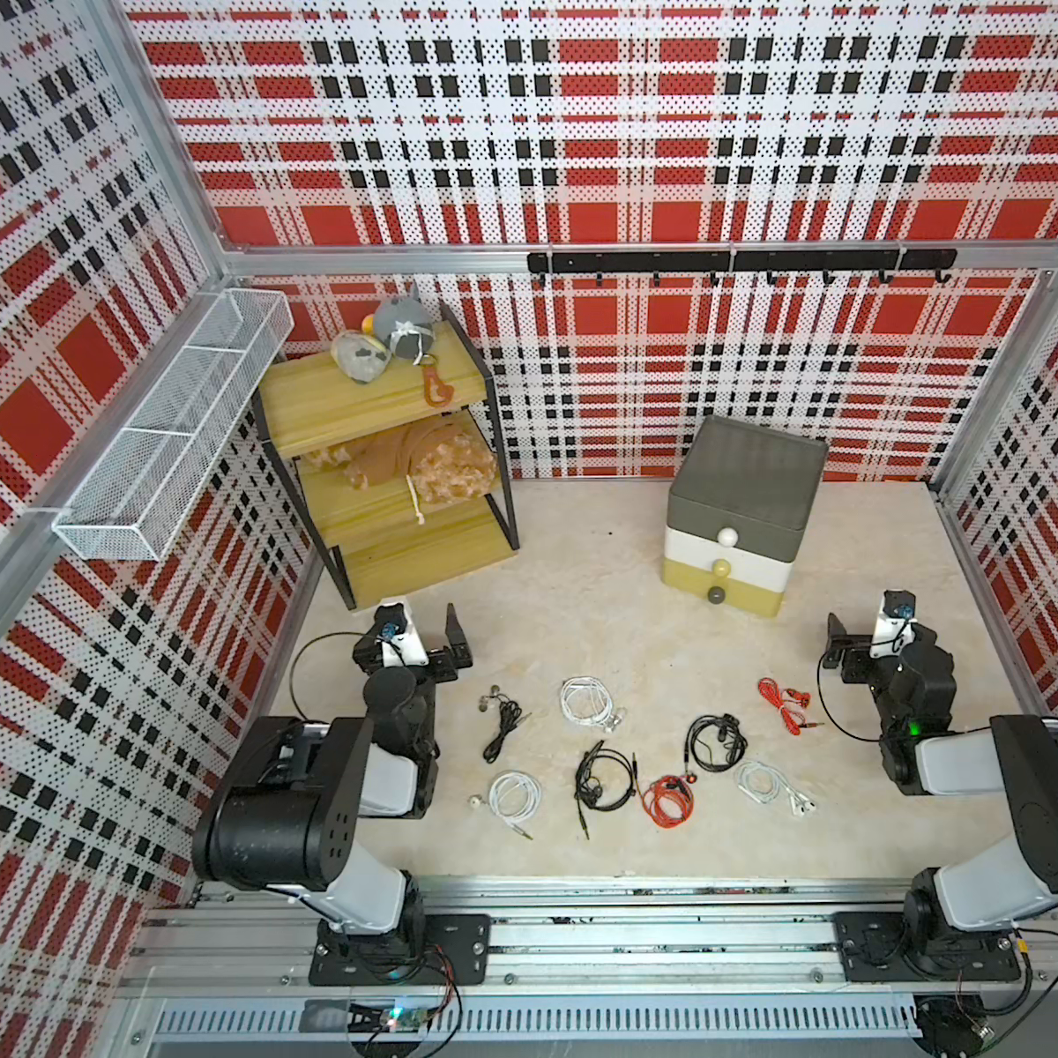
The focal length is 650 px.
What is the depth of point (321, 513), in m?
0.962
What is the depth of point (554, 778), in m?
0.885
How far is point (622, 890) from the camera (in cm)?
81.9
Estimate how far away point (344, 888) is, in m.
0.534
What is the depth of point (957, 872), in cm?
63.3
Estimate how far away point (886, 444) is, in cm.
122.5
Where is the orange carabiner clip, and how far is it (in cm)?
(437, 396), 86.8 cm
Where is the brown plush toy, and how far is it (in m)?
(441, 462), 0.898 m
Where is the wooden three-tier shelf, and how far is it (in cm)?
(406, 487), 95.5 cm
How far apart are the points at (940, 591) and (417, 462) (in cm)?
86.8
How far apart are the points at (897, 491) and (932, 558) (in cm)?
16.2
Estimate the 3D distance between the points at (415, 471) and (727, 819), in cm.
64.0
